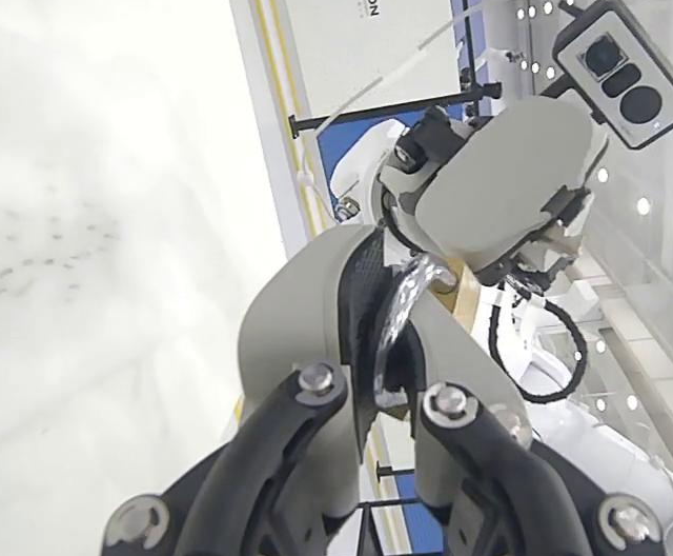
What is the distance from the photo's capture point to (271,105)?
314.8 cm

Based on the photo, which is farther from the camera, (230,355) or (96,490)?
(230,355)

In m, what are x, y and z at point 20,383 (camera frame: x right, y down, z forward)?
(-0.157, 0.053, 0.264)

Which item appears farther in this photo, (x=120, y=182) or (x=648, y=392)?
(x=648, y=392)

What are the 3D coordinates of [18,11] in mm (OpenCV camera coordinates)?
(-171, -143, 279)

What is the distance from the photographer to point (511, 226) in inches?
5.81

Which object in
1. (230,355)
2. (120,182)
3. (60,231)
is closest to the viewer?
(60,231)

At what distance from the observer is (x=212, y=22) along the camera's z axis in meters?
0.538

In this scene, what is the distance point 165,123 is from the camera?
0.427 m

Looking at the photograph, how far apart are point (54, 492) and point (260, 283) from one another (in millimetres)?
372

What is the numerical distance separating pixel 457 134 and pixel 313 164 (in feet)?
11.219

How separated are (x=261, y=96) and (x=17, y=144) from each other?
9.458 ft

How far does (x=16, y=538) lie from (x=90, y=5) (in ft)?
1.043

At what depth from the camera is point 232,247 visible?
552mm

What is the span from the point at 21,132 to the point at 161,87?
17.0 centimetres

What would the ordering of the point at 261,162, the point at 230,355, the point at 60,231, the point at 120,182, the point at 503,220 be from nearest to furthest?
the point at 503,220 → the point at 60,231 → the point at 120,182 → the point at 230,355 → the point at 261,162

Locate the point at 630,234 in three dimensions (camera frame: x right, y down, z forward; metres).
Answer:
(4.397, -0.656, 7.061)

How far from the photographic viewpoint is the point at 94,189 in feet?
1.092

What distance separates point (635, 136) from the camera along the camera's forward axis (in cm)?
22.6

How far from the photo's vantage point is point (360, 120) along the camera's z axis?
127.19 inches

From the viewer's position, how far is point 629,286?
7185 mm

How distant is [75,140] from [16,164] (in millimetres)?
53

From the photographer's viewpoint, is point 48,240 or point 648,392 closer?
point 48,240
